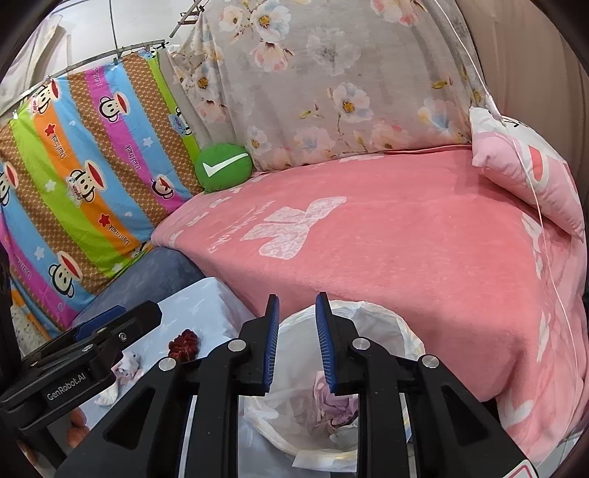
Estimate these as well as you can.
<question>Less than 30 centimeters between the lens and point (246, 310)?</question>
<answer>No</answer>
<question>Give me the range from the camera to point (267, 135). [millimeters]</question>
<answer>Depth: 1069 millimeters.</answer>
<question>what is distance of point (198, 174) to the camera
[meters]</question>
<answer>It's about 1.259 meters away.</answer>
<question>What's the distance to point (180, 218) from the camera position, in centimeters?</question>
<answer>108.0 centimeters from the camera.</answer>
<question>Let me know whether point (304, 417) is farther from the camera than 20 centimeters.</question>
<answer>Yes</answer>
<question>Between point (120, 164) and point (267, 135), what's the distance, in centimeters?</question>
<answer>Roughly 79.0 centimeters.</answer>
